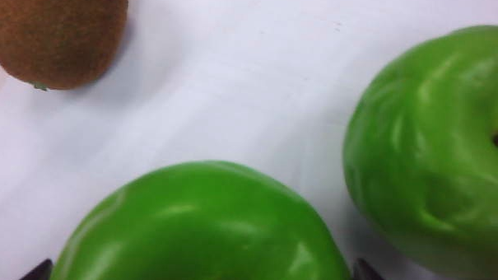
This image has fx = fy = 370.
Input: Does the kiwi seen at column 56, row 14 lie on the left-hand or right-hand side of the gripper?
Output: Should be left.
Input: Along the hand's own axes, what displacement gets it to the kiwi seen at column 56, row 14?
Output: Move the gripper 0.070 m left, 0.036 m up and 0.093 m forward.
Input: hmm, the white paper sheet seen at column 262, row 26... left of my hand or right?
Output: Hmm, right.
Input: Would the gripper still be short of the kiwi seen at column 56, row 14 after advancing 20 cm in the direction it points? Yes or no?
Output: no
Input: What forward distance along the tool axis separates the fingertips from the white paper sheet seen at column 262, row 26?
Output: Around 0.129 m to go.
